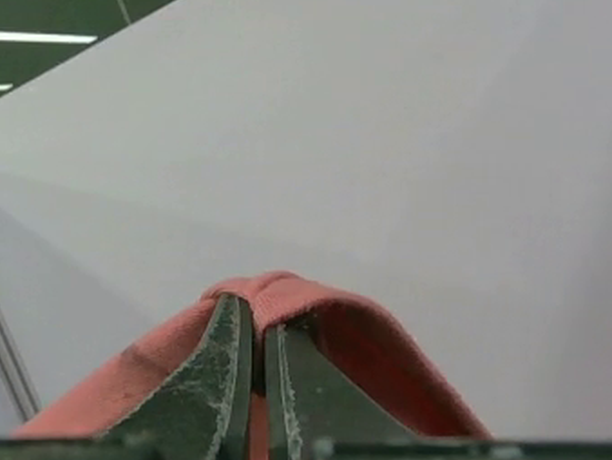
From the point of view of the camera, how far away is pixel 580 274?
0.83 m

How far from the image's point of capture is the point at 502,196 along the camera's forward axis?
2.757 ft

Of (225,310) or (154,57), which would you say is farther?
(154,57)

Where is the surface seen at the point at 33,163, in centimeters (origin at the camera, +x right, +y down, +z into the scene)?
(-41.2, -10.0, 104.6)

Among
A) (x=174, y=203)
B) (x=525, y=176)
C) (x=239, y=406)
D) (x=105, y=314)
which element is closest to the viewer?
(x=239, y=406)

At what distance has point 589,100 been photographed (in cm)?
78.5

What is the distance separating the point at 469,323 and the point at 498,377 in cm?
7.7

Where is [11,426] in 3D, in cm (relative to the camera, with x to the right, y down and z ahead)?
(-48.1, 32.1, 113.8)

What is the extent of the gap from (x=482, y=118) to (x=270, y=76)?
0.27 m

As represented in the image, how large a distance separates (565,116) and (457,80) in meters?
0.13

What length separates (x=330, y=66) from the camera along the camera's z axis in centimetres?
86.8

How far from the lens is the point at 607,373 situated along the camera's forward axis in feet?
2.79

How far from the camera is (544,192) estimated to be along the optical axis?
82.4cm

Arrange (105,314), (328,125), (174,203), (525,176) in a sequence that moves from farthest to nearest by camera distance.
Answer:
1. (105,314)
2. (174,203)
3. (328,125)
4. (525,176)

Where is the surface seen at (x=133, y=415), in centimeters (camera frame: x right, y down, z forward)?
(-2.1, 2.2, 8.4)

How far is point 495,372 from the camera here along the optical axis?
895 millimetres

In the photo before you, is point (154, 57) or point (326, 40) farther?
point (154, 57)

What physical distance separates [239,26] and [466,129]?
1.021 ft

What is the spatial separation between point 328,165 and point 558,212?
0.914ft

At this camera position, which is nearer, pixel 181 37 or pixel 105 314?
pixel 181 37

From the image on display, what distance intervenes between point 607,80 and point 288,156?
38.1cm

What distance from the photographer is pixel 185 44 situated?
921 mm

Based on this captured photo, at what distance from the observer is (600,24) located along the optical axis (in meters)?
0.76
